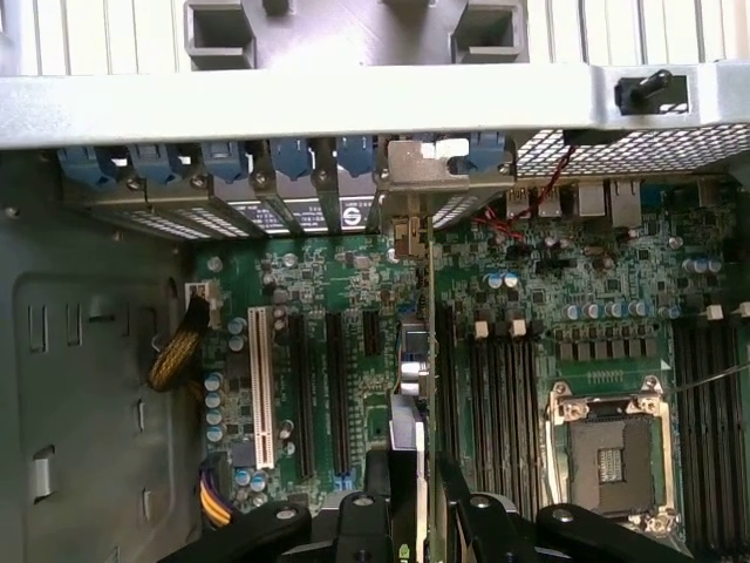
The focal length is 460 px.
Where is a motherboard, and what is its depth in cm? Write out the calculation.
Pixel: (579, 325)
Edges: (203, 368), (724, 368)
Apparent size = 724 - 203 = 521 px
Real size ~ 30.2 cm
Distance = focal length * real size / apparent size = 460 * 30.2 / 521 = 26.7 cm
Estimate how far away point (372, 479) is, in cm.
11.2
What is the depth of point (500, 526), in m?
0.087
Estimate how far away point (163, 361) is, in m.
0.188
